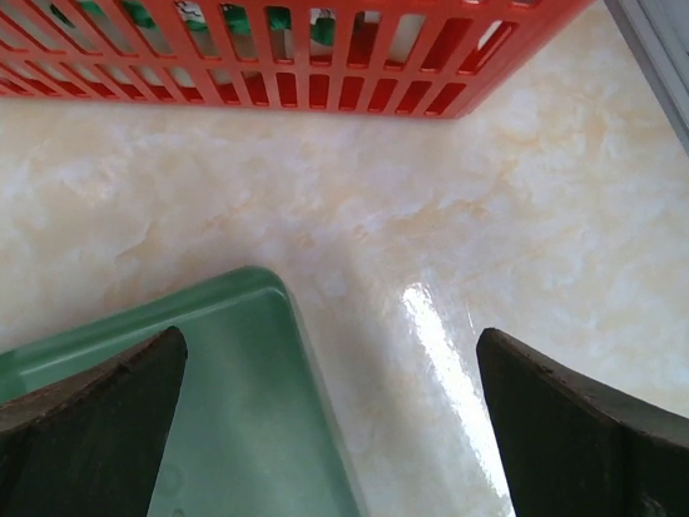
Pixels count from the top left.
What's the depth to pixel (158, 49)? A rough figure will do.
Seen from the camera, pixel (158, 49) lies at a depth of 20 centimeters.
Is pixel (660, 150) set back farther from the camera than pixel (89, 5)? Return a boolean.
true
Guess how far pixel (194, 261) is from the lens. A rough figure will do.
The image puts pixel (194, 261) at a depth of 26 centimeters.
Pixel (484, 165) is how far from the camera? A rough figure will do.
The scene depth at pixel (484, 165) is 27 centimeters.
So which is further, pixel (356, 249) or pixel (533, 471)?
Looking at pixel (356, 249) and pixel (533, 471), the one further back is pixel (356, 249).
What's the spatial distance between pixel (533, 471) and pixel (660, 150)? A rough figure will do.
The actual distance between pixel (533, 471) and pixel (660, 150) is close to 24 centimeters.
